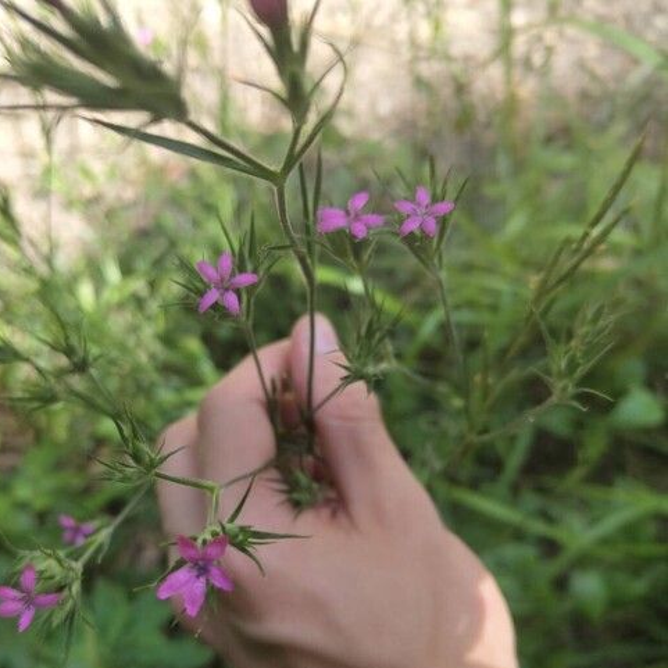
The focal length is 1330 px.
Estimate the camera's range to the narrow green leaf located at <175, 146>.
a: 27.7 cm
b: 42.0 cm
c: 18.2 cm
a
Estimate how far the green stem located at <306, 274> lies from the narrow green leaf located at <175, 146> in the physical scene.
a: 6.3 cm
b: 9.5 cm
a
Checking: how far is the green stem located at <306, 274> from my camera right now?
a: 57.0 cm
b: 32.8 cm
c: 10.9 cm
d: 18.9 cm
b
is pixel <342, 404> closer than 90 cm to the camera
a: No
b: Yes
b
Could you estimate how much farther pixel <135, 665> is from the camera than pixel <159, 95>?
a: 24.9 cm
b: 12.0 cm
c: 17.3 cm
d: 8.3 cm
a
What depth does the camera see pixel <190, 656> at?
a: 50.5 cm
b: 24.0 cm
a
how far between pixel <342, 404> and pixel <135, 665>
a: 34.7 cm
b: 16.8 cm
b
